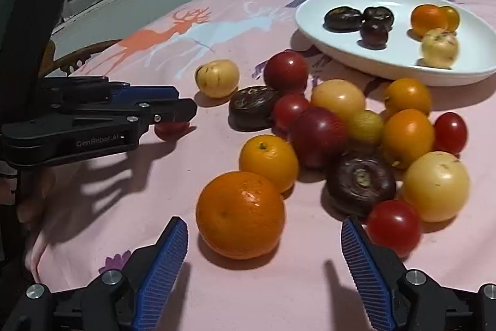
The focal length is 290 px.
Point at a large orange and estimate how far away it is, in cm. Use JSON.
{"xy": [239, 207], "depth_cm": 12.6}
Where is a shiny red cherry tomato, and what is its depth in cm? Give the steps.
Position in the image: (290, 105)
Endpoints: (275, 124), (301, 94)
Size in the image = √((301 − 275)² + (124 − 94)²) = 40 px
True size ≈ 2.9 cm
Depth = focal length × true size ÷ size in the image = 290 × 2.9 ÷ 40 = 21.0 cm
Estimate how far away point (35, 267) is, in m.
0.142
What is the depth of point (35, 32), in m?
0.098
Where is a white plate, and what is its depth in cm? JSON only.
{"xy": [482, 55], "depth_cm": 24.3}
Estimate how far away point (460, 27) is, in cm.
29.1
